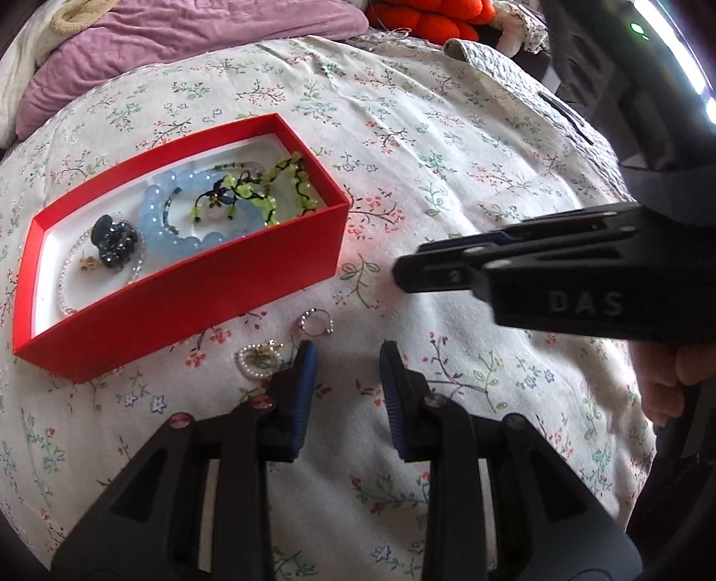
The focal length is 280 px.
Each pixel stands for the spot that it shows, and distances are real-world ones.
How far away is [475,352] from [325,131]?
0.21m

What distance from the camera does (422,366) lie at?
128 millimetres

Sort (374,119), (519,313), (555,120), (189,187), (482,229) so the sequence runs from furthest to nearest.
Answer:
1. (555,120)
2. (374,119)
3. (482,229)
4. (189,187)
5. (519,313)

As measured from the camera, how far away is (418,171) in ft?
0.69

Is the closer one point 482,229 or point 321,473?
point 321,473

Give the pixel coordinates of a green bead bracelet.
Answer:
(291, 188)

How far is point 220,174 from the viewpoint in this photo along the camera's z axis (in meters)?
0.13

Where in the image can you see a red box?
(188, 291)

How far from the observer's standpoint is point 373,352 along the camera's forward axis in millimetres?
130

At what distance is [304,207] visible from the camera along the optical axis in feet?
0.39

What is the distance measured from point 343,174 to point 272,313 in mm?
121

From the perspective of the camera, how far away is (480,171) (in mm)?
232

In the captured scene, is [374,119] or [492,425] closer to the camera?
[492,425]

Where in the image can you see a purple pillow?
(178, 45)

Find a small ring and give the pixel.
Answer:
(315, 321)

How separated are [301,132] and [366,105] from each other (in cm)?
9.4

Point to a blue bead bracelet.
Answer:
[159,223]

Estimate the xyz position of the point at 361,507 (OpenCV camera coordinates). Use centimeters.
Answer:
(0.7, 10.2, 9.4)

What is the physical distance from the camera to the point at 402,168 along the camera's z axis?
0.686 feet

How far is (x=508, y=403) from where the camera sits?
0.12 metres

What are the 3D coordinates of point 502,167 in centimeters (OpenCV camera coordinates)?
(16.6, -12.2, 24.1)

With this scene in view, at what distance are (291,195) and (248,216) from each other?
0.02 m
